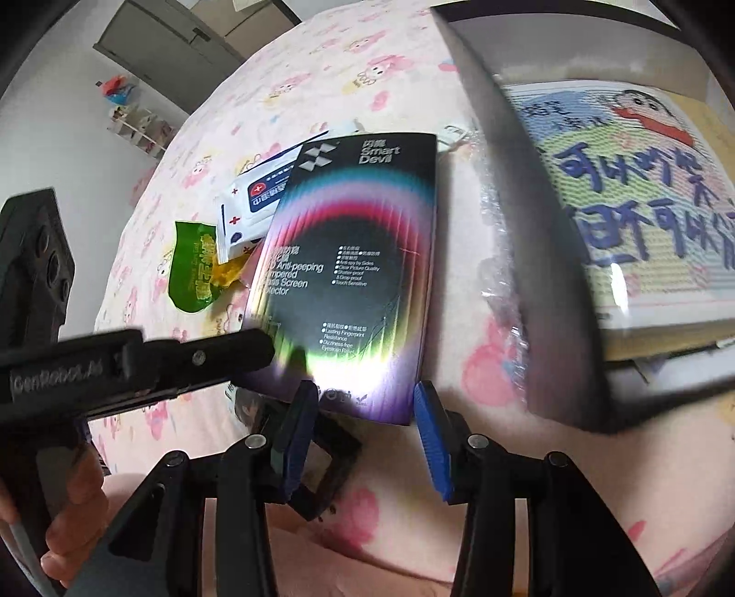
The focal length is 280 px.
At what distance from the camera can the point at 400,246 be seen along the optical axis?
0.135m

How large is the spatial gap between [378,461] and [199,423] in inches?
6.70

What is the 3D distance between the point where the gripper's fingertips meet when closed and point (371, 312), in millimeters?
38

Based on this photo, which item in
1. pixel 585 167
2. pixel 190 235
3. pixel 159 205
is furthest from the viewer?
pixel 159 205

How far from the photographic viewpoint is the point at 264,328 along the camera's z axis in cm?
14.4

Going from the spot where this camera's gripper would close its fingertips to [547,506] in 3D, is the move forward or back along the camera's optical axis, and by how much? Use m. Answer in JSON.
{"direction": "back", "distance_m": 0.079}

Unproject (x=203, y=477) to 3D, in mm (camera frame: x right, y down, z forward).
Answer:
(-46, 46, 62)

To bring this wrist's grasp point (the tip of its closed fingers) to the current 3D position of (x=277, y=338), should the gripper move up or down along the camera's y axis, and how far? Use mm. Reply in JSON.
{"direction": "up", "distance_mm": 25}

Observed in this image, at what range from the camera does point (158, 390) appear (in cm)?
9.3

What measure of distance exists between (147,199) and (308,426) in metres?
0.907

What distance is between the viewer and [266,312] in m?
0.147

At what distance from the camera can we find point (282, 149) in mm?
268

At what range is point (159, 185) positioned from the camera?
0.577m

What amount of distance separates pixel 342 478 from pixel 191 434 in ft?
0.535

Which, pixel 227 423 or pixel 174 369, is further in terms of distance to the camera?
pixel 227 423

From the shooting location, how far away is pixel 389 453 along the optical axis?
14.1cm

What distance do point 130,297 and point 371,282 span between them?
1.714 ft

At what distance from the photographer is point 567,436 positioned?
10.1 cm

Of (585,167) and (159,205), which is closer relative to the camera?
(585,167)

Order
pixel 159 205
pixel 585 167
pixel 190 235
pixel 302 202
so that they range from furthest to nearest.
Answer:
pixel 159 205, pixel 190 235, pixel 302 202, pixel 585 167

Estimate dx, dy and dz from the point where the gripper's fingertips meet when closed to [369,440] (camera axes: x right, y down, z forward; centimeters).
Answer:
(0.1, 3.2, 1.8)

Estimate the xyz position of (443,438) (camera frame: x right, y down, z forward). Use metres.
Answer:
(0.023, 0.037, 0.077)

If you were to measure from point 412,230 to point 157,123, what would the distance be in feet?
8.759

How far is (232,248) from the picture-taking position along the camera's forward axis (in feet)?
0.670

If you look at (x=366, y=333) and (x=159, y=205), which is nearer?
(x=366, y=333)

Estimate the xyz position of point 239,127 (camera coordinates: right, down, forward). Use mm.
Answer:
(-215, -322, 370)

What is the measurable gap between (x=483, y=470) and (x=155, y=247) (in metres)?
0.533
